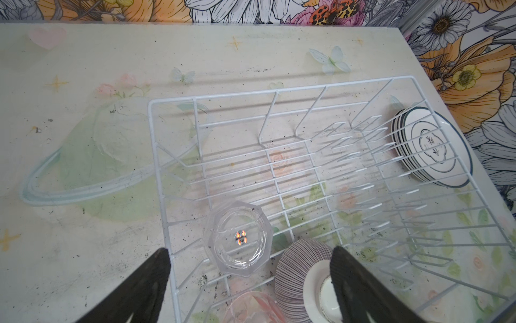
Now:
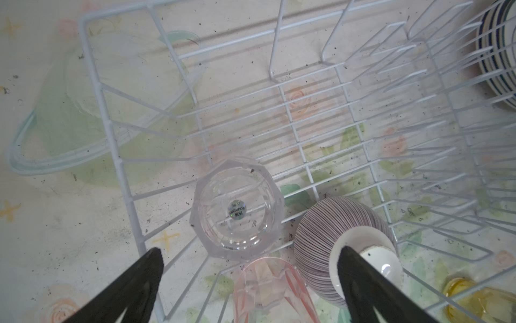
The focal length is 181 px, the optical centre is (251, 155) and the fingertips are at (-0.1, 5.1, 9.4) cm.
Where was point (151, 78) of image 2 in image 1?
[167, 134]
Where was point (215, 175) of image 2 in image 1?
[227, 211]
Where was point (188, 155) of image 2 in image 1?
[191, 197]
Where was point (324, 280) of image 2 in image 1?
[299, 308]
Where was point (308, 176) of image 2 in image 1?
[286, 220]
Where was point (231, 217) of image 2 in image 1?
[236, 243]
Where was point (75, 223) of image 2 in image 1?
[72, 256]
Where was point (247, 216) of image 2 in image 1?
[247, 244]
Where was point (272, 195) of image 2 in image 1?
[265, 229]
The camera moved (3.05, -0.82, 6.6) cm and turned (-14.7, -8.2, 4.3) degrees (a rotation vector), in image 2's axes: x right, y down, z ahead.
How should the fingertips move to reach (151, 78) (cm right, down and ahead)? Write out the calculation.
In image 1: (167, 134)
Lens distortion: small
Without the rotation = (167, 134) rotated by (14.7, 8.2, -4.3) degrees = (190, 93)
Parallax in x = 190 - 151 = 39 px
Pixels from centre = 190 - 251 = -61 px
Depth = (focal length * move right - pixels from centre * move ahead) / parallax = (181 * 3.05 - (-61) * 6.6) / 39 = (552.05 - (-402.6)) / 39 = 954.65 / 39 = 24.5 cm
Right of the camera: about -13.5 cm
Down from the camera: about -9.7 cm
From the fingertips = (right, down, depth) - fingertips = (-13.5, -9.7, 24.5) - (-0.1, 5.1, 9.4) = (-13.4, -14.8, 15.1) cm
Would closing now pinch that exact spot? no
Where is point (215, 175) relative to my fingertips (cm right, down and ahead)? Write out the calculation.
In image 1: (227, 211)
Lens distortion: small
Without the rotation = (227, 211) rotated by (14.7, 8.2, -4.3) degrees = (256, 163)
Parallax in x = 256 - 215 = 41 px
Pixels from centre = 256 - 251 = 5 px
Depth = (focal length * move right - pixels from centre * move ahead) / parallax = (181 * 3.05 - 5 * 6.6) / 41 = (552.05 - 33) / 41 = 519.05 / 41 = 12.7 cm
Right of the camera = (x - centre x) * depth / focal length = (215 - 251) * 12.7 / 181 = -2.5 cm
Down from the camera = (y - centre y) * depth / focal length = (175 - 155) * 12.7 / 181 = 1.4 cm
From the fingertips = (right, down, depth) - fingertips = (-2.5, 1.4, 12.7) - (-0.1, 5.1, 9.4) = (-2.4, -3.7, 3.3) cm
Would closing now pinch that exact spot? no
